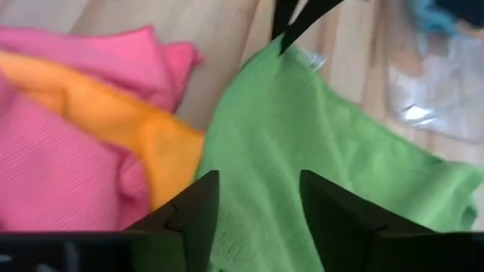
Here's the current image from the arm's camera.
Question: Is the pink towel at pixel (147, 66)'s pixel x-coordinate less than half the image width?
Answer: yes

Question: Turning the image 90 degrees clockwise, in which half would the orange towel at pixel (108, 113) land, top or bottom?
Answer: top

